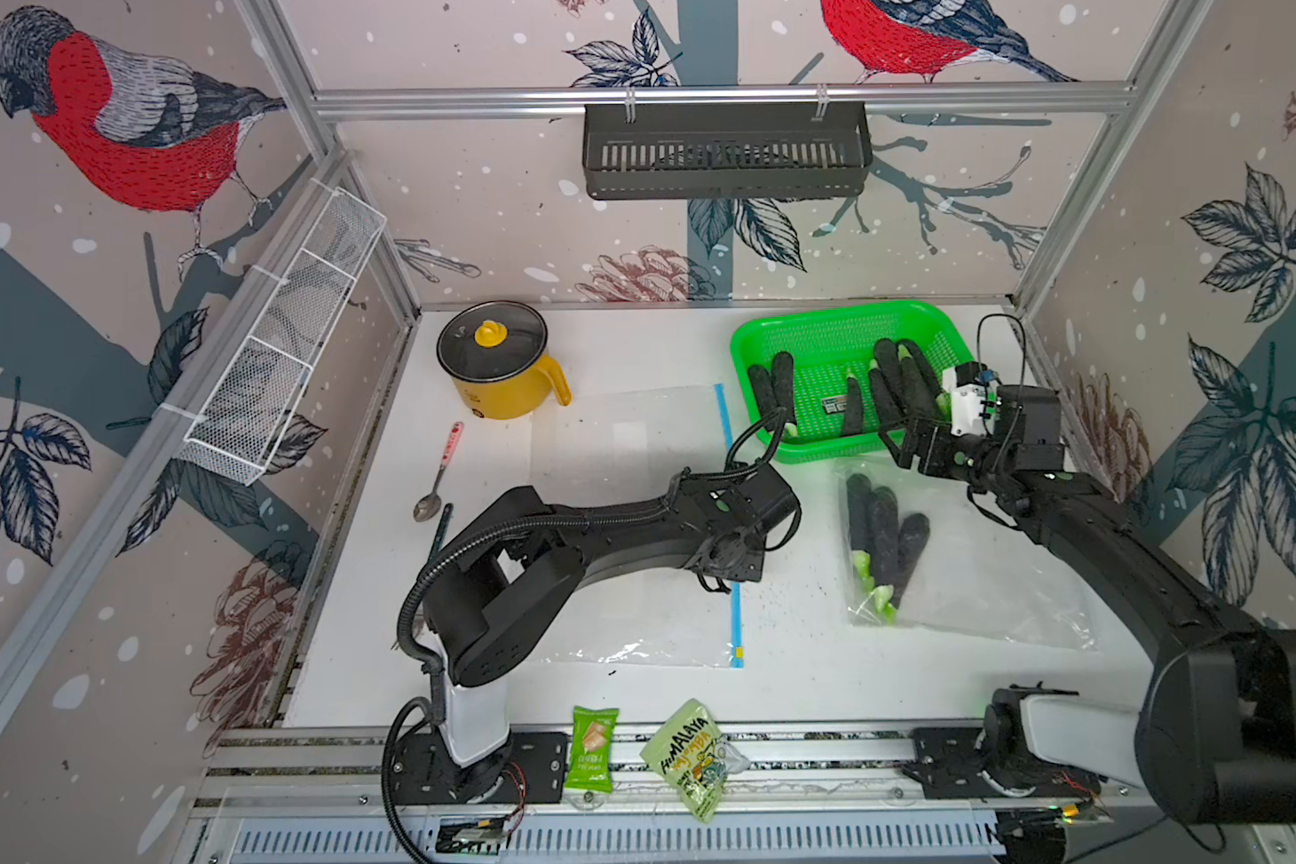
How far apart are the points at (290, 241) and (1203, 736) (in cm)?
102.6
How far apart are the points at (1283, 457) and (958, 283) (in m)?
0.614
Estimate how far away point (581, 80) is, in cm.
95.6
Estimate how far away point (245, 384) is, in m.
0.826
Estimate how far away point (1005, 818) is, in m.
0.719
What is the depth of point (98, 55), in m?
0.636
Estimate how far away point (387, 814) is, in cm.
70.0
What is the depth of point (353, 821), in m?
0.721
